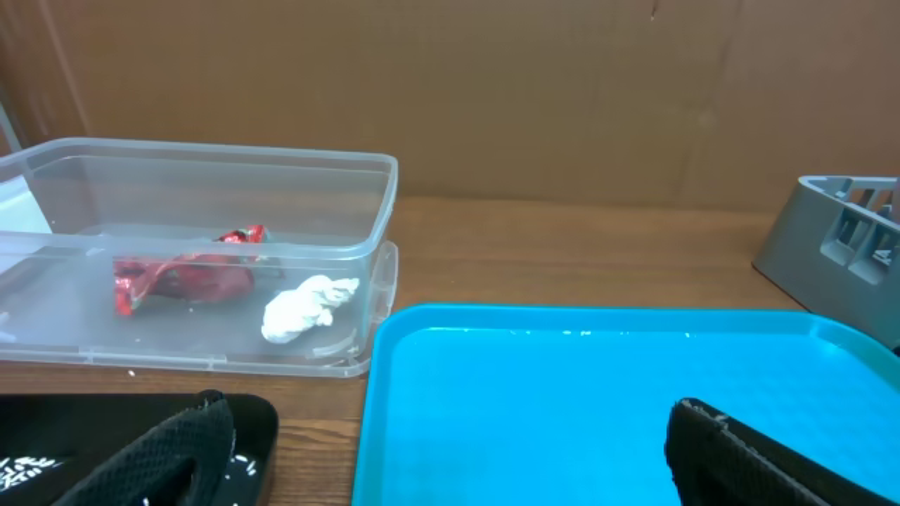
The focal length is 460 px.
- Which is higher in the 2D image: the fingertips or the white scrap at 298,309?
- the white scrap at 298,309
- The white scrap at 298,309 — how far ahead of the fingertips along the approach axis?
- 190mm
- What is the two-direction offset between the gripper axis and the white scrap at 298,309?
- 103mm left; 98mm down
